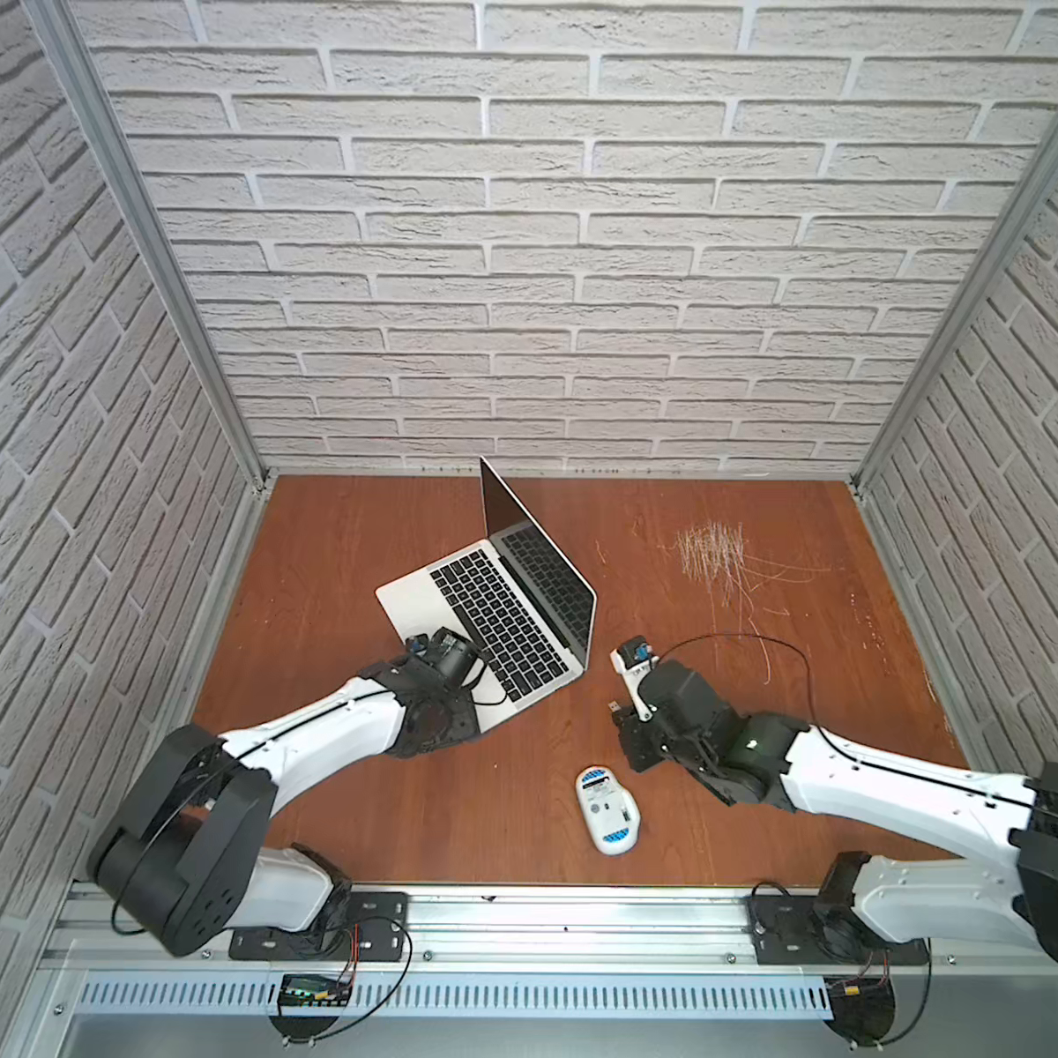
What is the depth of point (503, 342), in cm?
105.4
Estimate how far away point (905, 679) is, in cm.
97.6
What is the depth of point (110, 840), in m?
0.44
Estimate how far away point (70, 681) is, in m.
0.77
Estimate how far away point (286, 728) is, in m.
0.52
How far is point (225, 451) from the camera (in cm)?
117.1
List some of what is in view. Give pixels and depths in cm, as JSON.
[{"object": "left green controller board", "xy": [298, 991], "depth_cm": 73.6}, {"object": "right black controller board", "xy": [860, 1005], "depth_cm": 72.5}]
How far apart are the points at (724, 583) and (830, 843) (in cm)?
41.0
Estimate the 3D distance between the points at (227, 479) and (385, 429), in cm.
30.2
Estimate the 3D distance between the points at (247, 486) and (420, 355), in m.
0.46
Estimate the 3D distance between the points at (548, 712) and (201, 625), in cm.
60.8
